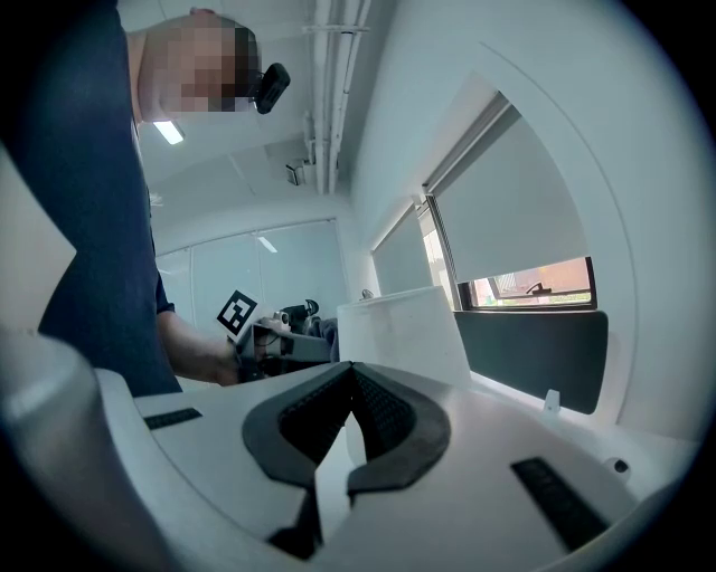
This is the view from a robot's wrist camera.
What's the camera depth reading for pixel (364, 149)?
1.55 metres
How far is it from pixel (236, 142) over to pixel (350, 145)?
1.91 metres
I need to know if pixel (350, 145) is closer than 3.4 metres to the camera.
Yes
